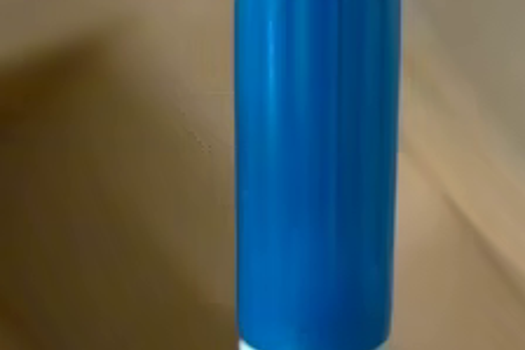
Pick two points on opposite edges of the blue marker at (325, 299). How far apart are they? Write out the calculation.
Physical size ≈ 1.5 cm
Endpoints: (237, 299), (390, 299)
Apparent size = 390 - 237 = 153 px
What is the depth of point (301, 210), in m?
0.07
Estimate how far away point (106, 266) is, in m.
0.24
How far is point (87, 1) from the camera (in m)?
0.21
